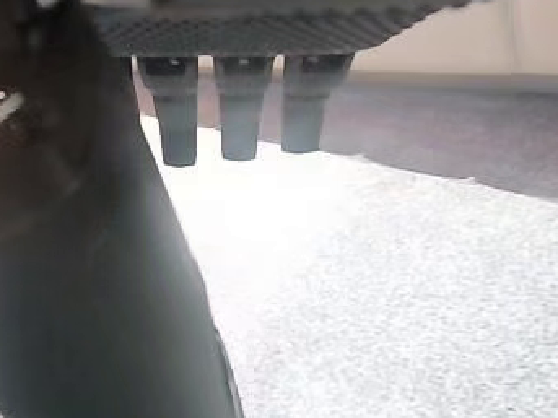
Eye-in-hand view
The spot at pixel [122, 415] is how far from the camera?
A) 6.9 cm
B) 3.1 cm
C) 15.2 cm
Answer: A)
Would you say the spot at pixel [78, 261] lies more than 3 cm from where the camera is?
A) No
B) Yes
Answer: B)
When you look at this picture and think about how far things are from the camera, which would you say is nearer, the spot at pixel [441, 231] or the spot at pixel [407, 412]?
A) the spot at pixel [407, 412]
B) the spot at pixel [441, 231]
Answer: A)
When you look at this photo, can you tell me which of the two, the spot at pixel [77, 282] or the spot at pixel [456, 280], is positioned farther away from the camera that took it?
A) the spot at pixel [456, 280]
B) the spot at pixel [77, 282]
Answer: A)
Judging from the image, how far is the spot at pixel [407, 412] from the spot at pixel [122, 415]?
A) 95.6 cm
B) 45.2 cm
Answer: B)
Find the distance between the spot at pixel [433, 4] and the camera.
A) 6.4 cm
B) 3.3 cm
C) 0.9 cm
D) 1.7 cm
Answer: A)
